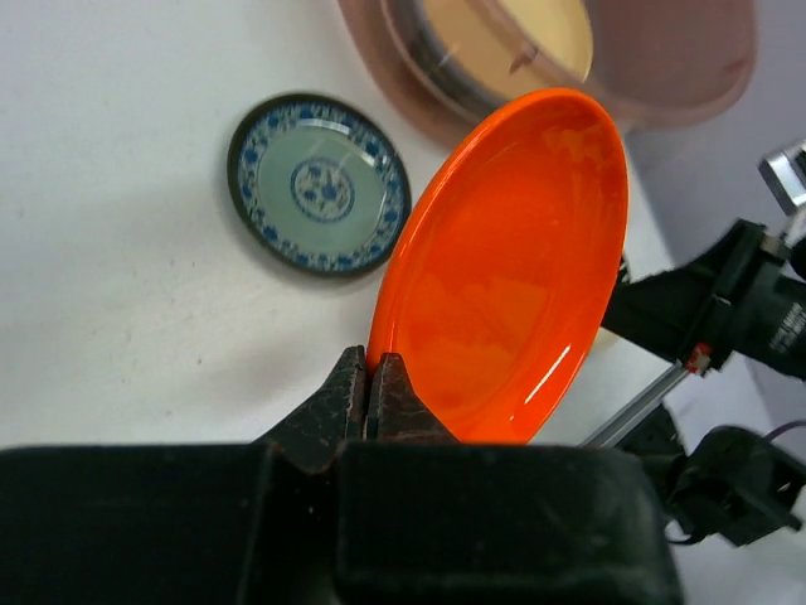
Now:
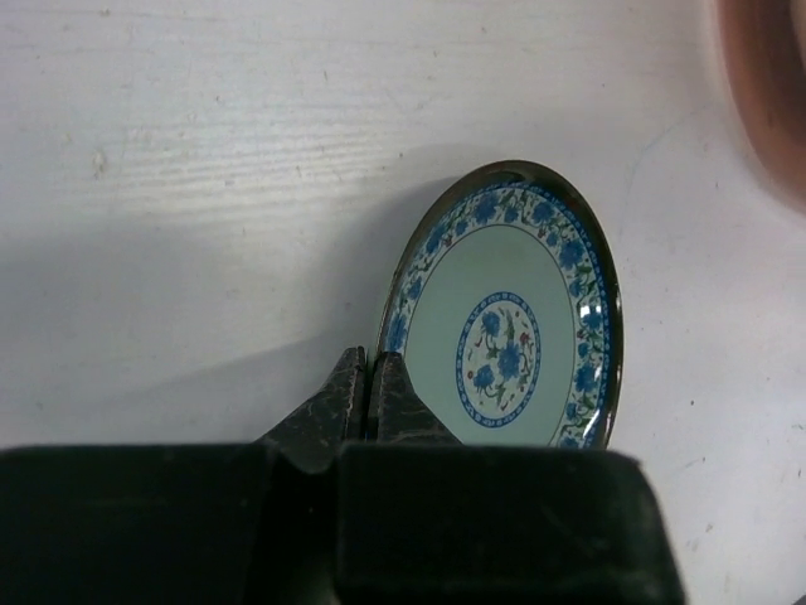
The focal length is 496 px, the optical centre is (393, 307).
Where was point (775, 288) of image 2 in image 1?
hidden
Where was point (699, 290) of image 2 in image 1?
hidden
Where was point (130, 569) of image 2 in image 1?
on the gripper
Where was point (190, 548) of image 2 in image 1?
on the gripper
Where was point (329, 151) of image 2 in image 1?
[143, 186]
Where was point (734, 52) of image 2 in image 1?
[390, 90]
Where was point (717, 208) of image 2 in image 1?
[415, 175]
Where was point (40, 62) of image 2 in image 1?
out of view
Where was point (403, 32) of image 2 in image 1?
[172, 123]
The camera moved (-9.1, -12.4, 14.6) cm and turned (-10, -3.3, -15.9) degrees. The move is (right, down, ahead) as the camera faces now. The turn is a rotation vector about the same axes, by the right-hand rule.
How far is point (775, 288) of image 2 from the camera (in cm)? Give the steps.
Same point in image 1: hidden, so can't triangulate
Estimated depth ≈ 30.2 cm
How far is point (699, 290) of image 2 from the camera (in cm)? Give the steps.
Same point in image 1: hidden, so can't triangulate
Estimated depth ≈ 26.9 cm
